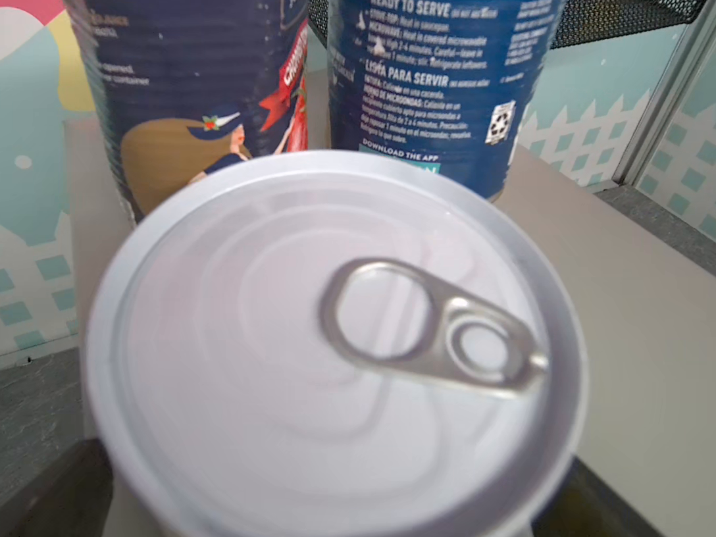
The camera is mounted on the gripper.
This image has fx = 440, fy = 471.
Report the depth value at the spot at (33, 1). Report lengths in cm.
32.7 cm
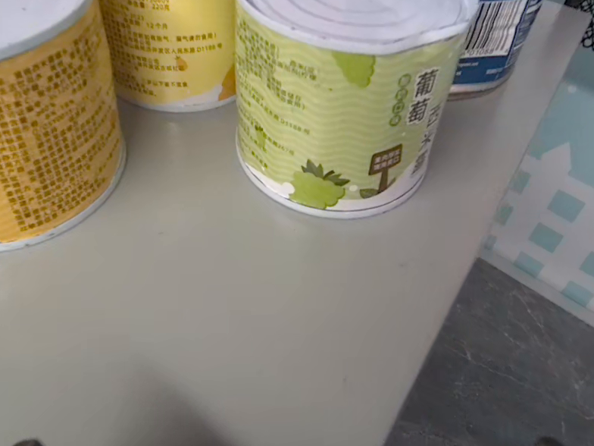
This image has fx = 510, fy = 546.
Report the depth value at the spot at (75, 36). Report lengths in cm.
13.0 cm
